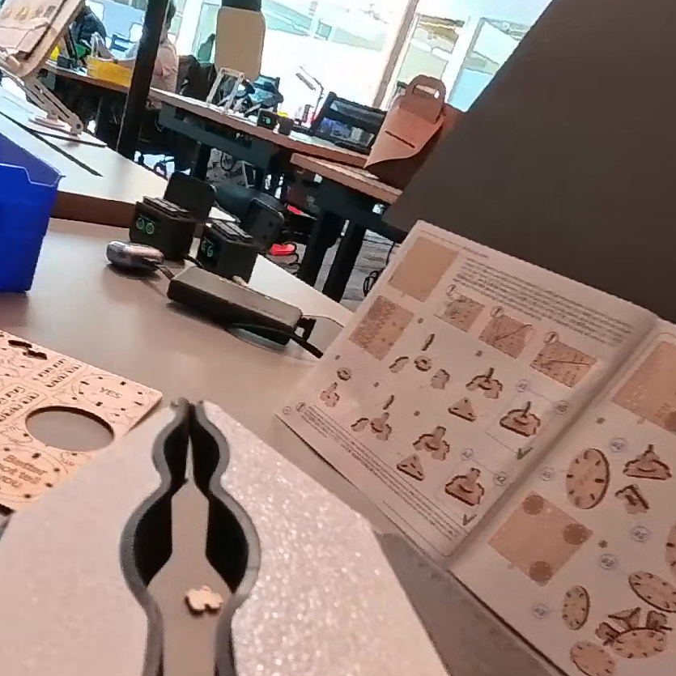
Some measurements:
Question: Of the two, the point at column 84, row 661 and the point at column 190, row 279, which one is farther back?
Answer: the point at column 190, row 279

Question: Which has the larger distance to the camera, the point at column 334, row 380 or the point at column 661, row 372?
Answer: the point at column 334, row 380

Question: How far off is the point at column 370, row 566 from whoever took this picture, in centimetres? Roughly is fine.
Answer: 9 cm

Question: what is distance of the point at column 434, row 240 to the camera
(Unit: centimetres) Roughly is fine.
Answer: 49 cm

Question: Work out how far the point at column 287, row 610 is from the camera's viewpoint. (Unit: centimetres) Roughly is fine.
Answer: 8 cm

